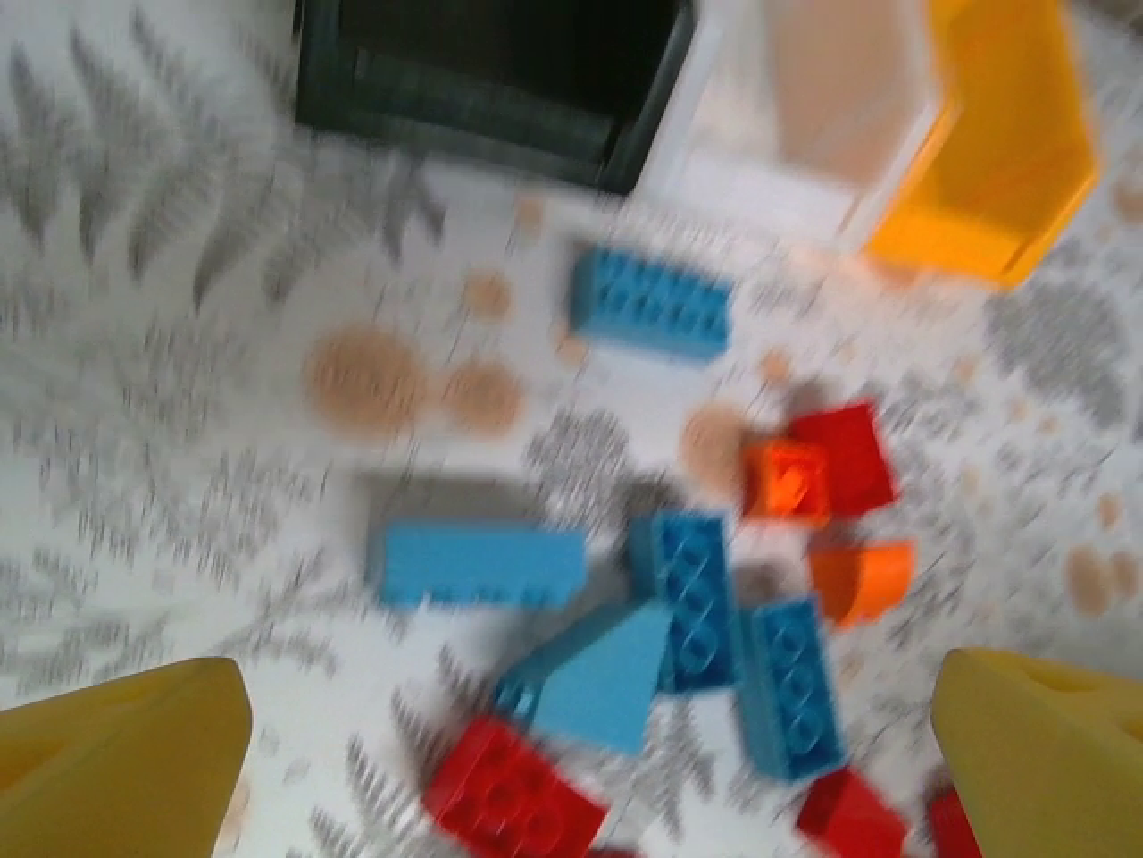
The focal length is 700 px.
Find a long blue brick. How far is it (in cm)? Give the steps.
Location: (675, 549)
Endpoints: (670, 511), (700, 691)
Apparent span = √((700 − 670)² + (691 − 511)²) = 182 px
Physical span ≈ 6.4 cm
Distance = focal length × physical span / apparent span = 700 × 6.4 / 182 = 24.6 cm
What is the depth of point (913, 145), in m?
0.29
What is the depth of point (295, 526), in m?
0.21
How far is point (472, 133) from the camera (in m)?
0.23
